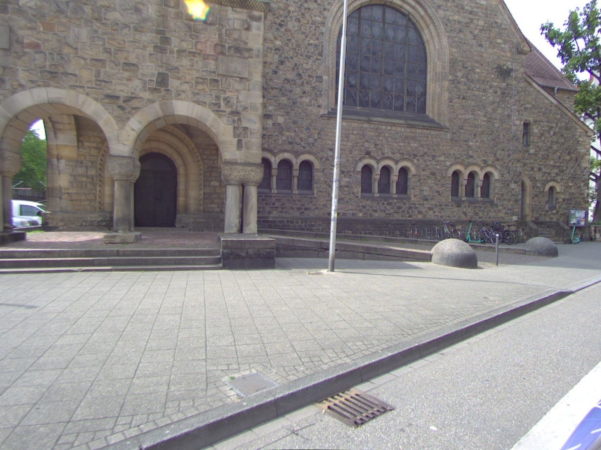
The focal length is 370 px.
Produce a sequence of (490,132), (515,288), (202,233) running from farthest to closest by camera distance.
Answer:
(490,132) > (202,233) > (515,288)

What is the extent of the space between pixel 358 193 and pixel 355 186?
1.18 ft

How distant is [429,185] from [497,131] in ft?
17.0

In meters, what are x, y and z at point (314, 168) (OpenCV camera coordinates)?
(0.67, -2.62, 18.06)

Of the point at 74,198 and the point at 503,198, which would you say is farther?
the point at 503,198

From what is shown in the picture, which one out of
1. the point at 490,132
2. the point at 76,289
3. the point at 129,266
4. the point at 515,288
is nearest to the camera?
the point at 76,289

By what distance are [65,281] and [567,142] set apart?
27.2 metres

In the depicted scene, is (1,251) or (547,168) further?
(547,168)

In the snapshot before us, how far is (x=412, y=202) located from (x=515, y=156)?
6987 millimetres

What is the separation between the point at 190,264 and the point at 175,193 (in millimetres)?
8197

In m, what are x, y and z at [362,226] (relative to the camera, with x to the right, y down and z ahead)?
(3.08, 0.05, 18.47)

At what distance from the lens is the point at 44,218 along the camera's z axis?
13496 millimetres

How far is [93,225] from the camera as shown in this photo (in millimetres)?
13929

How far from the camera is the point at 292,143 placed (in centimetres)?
1757

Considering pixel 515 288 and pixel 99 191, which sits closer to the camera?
pixel 515 288

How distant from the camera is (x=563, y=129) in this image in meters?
22.9

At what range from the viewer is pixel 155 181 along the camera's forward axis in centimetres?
1538

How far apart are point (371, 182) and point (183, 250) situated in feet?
41.1

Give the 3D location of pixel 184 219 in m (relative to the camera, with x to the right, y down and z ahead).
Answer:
(-4.62, -0.22, 14.96)

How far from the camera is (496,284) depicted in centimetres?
761

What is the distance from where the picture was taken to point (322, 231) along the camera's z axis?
629 inches

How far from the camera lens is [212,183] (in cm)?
1506

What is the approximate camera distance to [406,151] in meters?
19.1
